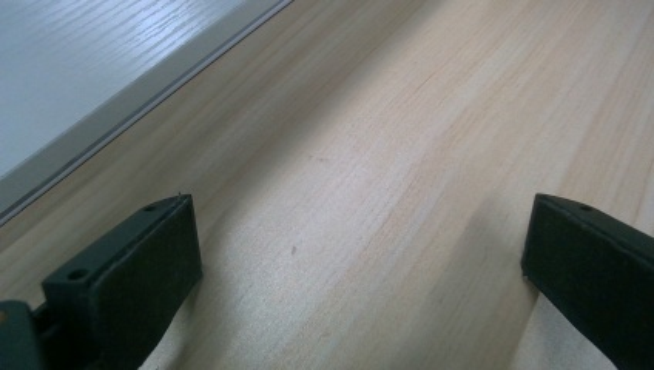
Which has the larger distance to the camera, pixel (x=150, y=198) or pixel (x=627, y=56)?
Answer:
Pixel (x=627, y=56)
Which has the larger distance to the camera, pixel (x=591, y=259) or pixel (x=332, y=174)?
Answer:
Pixel (x=332, y=174)
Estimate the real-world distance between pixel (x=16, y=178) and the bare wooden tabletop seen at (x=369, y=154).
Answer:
10.9cm
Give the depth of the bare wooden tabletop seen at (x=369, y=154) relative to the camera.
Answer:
11.4cm
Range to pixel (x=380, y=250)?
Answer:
9.9cm
